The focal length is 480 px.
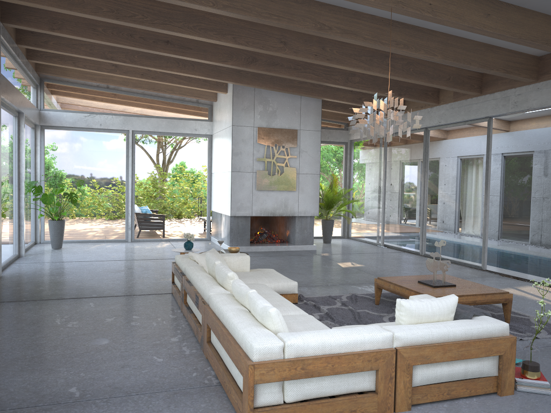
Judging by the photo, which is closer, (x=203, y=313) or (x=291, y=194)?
(x=203, y=313)

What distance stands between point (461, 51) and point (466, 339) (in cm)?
496

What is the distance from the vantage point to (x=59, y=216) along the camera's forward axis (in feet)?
32.9

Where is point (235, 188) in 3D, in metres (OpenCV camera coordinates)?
(-0.85, -0.38, 10.13)

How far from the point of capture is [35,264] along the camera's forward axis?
320 inches

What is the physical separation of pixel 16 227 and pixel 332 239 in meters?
7.68

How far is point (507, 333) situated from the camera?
338 centimetres

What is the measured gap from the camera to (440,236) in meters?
9.74

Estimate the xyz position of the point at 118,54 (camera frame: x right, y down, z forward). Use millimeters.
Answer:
(-2860, -2762, 8671)

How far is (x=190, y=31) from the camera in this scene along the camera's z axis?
676 centimetres

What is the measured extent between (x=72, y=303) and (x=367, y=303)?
356cm

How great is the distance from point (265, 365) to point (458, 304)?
1.81m

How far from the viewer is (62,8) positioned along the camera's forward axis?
6.22 m

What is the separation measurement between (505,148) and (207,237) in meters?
8.65

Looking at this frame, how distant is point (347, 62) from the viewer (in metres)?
7.57

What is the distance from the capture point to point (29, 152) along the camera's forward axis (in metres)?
10.3

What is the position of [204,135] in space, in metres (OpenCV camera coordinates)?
(-1.79, -1.77, 11.96)

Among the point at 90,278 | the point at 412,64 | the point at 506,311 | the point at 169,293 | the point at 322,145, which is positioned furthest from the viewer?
the point at 322,145

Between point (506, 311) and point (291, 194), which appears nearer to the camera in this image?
point (506, 311)

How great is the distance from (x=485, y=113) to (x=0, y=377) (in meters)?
8.07

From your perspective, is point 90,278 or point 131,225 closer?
point 90,278

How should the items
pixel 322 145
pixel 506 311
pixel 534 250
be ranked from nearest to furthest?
1. pixel 506 311
2. pixel 534 250
3. pixel 322 145

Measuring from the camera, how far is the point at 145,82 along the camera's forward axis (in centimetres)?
1094
